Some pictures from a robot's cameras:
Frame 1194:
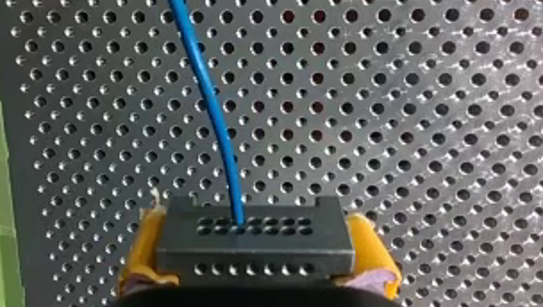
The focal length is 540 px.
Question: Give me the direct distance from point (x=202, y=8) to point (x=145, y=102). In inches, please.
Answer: 3.2 in.

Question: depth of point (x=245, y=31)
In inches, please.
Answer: 14.1 in.

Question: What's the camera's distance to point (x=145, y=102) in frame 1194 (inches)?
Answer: 15.1 in.

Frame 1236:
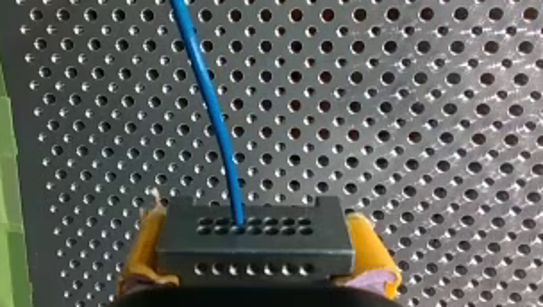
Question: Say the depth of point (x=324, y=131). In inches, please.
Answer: 14.9 in.

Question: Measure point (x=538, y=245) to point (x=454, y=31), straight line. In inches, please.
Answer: 6.4 in.

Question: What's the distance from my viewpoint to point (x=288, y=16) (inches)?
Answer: 13.7 in.

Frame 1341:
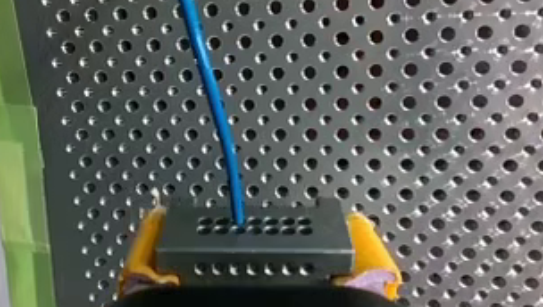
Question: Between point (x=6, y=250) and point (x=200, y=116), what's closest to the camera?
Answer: Point (x=200, y=116).

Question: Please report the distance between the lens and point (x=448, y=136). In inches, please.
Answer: 13.4 in.

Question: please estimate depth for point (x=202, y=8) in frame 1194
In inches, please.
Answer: 13.8 in.

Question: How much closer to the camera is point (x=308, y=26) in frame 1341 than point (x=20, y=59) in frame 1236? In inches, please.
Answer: 2.0 in.

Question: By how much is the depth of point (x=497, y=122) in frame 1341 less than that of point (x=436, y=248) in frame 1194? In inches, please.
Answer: 2.4 in.

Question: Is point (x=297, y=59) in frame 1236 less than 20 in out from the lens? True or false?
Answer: True.

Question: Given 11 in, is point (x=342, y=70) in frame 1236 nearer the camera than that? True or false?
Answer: False.

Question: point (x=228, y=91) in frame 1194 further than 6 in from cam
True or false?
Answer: True.

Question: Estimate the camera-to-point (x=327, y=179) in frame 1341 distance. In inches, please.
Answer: 14.3 in.

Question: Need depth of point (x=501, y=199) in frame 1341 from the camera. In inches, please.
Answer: 13.7 in.

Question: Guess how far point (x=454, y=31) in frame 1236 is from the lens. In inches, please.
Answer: 13.4 in.

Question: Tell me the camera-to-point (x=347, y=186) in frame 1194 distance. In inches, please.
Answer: 15.3 in.

